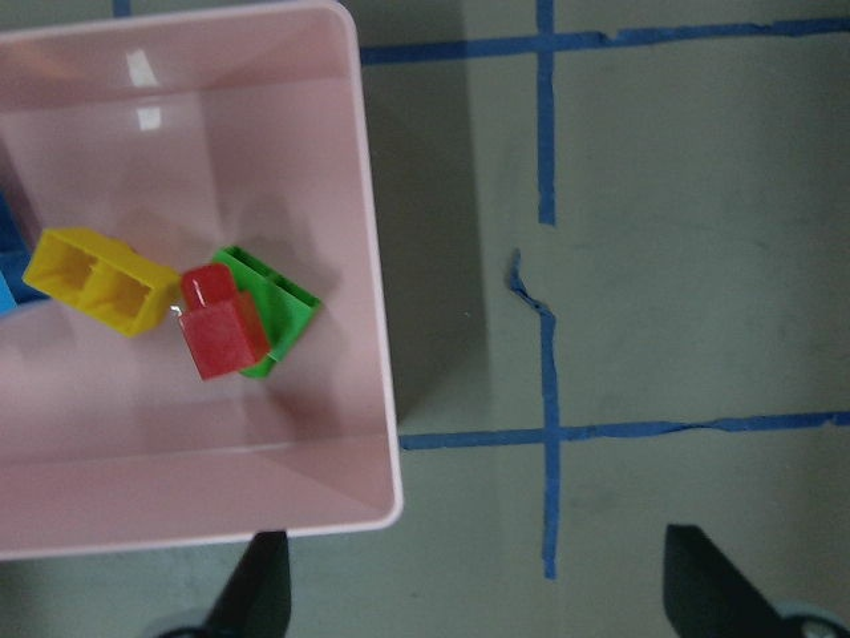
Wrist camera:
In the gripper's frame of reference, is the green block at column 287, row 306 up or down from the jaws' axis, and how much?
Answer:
up: 4.4 centimetres
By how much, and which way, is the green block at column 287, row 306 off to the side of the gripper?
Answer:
left: 9.1 centimetres
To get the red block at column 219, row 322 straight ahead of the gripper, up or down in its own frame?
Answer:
up
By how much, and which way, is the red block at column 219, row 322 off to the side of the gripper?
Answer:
left: 12.0 centimetres
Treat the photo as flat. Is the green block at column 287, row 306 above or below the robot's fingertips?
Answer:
above
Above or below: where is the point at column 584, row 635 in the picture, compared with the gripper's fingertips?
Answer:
below
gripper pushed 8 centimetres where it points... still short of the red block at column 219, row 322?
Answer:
yes
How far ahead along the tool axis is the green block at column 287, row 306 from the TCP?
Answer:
19.3 centimetres
